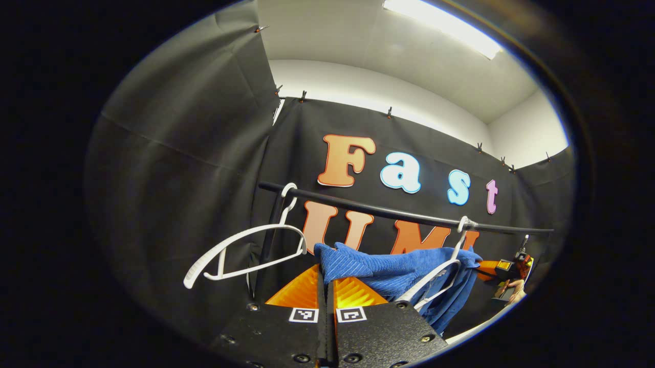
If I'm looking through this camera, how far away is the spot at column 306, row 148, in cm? 88.9 cm
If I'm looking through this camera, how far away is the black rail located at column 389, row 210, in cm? 26.3 cm
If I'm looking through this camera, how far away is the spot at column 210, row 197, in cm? 51.2 cm
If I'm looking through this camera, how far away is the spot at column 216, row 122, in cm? 44.3 cm
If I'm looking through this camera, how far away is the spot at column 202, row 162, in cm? 44.1 cm
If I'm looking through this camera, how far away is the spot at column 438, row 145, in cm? 89.6 cm
